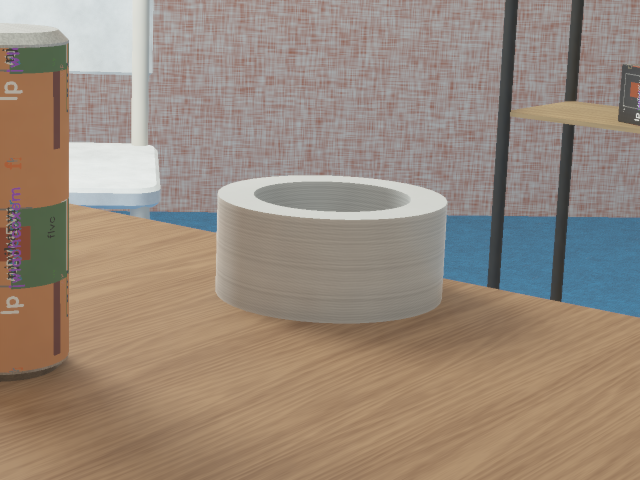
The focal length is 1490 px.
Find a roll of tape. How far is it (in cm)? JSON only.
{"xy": [330, 248], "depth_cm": 66.5}
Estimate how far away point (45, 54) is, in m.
0.553
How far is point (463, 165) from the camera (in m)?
4.313
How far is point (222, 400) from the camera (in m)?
0.563
